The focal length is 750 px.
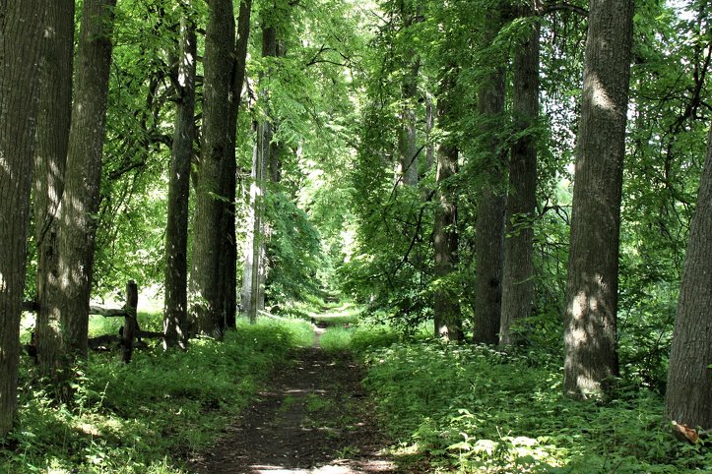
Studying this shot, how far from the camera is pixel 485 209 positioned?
14612 mm

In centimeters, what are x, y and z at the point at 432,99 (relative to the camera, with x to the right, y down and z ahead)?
(181, -328, 1808)

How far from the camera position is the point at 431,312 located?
2013 centimetres

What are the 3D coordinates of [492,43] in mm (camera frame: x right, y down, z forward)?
(2089, -2983, 11711)

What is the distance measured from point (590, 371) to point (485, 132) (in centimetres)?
492

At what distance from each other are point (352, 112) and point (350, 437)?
720 inches

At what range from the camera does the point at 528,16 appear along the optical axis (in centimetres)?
1178

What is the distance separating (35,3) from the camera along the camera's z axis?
22.1 ft

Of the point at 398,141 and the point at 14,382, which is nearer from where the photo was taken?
the point at 14,382

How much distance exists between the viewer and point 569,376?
30.1 feet

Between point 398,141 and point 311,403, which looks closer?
point 311,403

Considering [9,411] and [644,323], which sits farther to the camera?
[644,323]

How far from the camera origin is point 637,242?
14412mm

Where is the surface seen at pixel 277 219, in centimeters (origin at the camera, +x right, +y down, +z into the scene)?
(-294, -64, 2766)

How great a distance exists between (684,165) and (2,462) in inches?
438

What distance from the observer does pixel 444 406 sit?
32.4 ft

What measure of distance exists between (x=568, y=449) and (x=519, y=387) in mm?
3368

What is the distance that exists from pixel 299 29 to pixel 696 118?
1317 centimetres

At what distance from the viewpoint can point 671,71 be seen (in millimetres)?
9941

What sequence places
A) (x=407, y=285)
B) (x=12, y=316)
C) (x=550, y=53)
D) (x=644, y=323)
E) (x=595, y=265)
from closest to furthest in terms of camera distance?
(x=12, y=316) < (x=595, y=265) < (x=644, y=323) < (x=550, y=53) < (x=407, y=285)

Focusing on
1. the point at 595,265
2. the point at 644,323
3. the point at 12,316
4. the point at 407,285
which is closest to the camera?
the point at 12,316

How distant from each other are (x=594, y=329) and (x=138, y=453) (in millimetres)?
5301

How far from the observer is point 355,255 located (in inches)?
836
